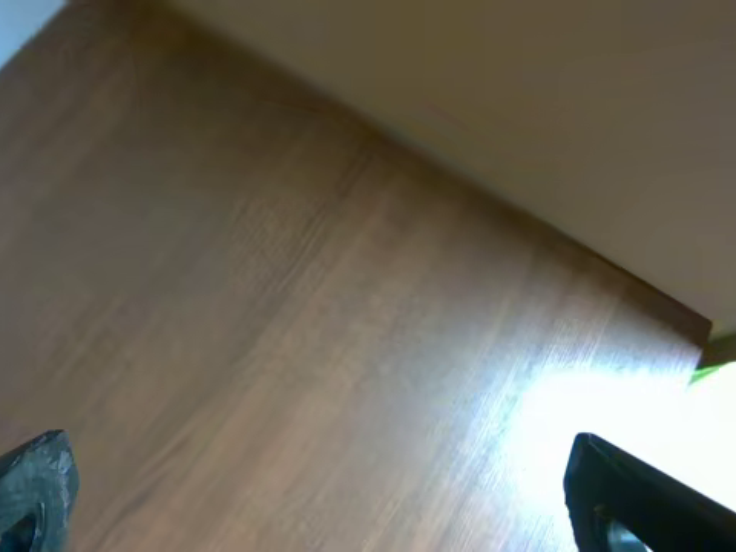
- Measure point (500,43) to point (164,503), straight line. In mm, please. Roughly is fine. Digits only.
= 478
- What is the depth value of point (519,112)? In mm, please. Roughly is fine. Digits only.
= 443
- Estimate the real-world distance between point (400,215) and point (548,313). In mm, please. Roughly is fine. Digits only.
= 178
